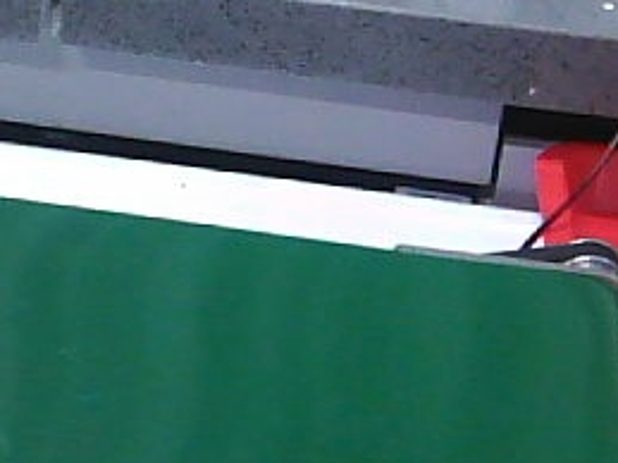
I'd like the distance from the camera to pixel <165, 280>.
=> Its depth is about 35.9 centimetres.
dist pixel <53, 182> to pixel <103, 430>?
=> Roughly 29.6 centimetres in a straight line.
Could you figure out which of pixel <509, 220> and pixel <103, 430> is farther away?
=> The farther one is pixel <509, 220>.
